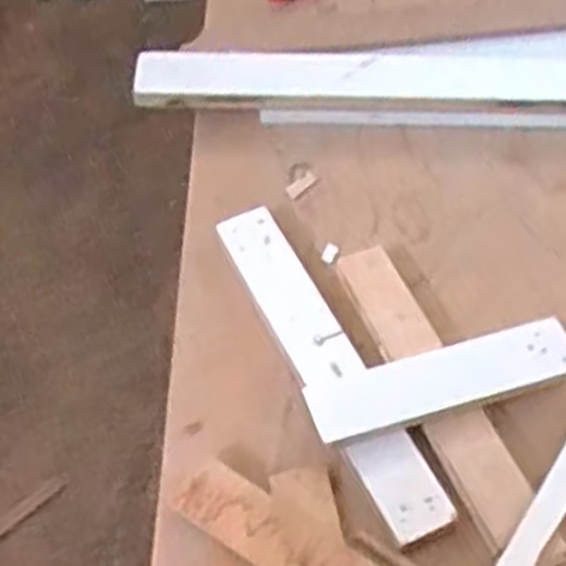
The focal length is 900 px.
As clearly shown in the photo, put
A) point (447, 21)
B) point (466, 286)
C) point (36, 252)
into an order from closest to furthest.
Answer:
point (466, 286) < point (447, 21) < point (36, 252)

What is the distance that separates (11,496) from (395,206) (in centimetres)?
91.3

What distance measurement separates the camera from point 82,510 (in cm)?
138.8

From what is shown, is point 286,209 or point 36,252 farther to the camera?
point 36,252

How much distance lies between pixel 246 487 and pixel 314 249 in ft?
0.697

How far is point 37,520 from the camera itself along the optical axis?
138.1cm

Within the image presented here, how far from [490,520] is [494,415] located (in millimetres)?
81

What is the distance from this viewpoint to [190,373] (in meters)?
0.691

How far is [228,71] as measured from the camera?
0.791 meters

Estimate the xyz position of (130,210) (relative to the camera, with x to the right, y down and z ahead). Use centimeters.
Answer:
(-25.7, -12.2, 150.2)

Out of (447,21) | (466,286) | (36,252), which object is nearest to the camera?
(466,286)

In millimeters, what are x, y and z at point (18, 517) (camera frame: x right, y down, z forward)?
(-409, 363, 1381)

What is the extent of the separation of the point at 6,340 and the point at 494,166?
1031 mm

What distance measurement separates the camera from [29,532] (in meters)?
1.372

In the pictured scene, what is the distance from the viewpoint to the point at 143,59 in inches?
31.14

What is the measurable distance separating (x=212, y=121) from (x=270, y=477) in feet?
1.062

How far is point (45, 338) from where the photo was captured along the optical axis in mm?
1531

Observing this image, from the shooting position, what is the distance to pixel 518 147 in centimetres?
79.1

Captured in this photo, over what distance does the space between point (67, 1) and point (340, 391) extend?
149.4cm

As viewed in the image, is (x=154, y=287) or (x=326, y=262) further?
(x=154, y=287)

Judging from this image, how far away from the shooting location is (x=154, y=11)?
1.947 meters

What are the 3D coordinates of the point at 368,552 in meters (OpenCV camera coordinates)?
(0.057, 0.181, 0.619)

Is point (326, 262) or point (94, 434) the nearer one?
point (326, 262)
